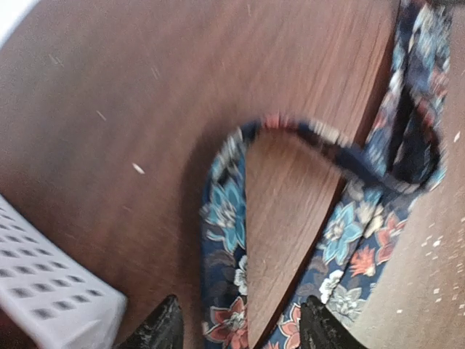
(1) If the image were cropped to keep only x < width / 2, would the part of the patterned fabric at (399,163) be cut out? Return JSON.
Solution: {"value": "yes"}
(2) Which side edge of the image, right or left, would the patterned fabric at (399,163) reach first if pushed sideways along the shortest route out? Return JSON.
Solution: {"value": "right"}
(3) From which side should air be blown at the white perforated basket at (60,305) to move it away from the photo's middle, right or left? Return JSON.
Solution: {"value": "right"}
